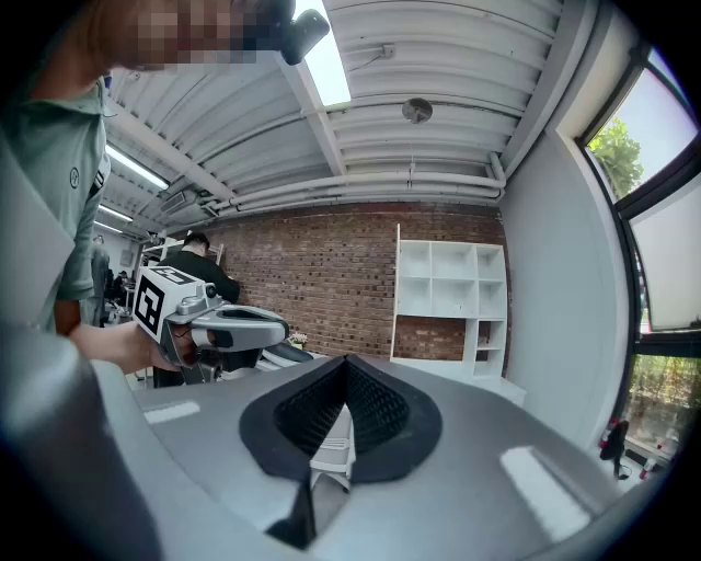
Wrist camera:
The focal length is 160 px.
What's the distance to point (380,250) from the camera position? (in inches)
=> 69.8 in from the camera.
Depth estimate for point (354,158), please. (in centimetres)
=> 166.1 cm or so.
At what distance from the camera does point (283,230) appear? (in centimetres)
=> Around 215.0 cm.
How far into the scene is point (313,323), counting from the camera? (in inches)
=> 71.0 in, roughly.
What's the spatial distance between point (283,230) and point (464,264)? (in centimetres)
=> Somewhere around 220.7 cm.
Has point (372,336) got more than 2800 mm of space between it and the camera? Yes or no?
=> No.
